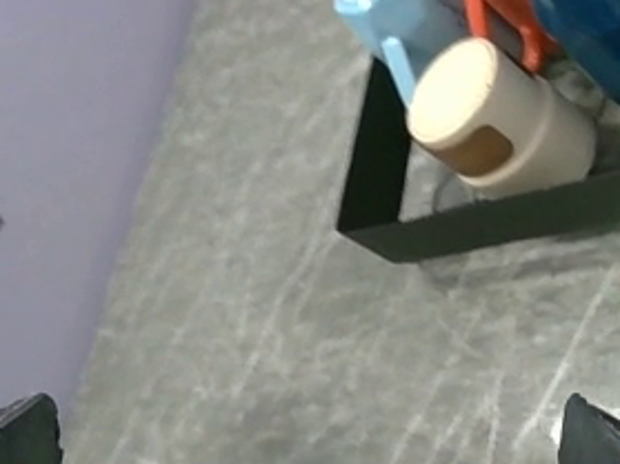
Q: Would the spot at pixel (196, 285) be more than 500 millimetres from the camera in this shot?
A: yes
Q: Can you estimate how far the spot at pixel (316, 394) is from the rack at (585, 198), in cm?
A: 27.1
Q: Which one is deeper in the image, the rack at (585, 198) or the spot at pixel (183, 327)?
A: spot at pixel (183, 327)
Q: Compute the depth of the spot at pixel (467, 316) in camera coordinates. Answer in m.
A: 0.555
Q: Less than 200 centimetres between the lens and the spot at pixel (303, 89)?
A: yes
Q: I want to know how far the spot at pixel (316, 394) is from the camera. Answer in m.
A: 0.640
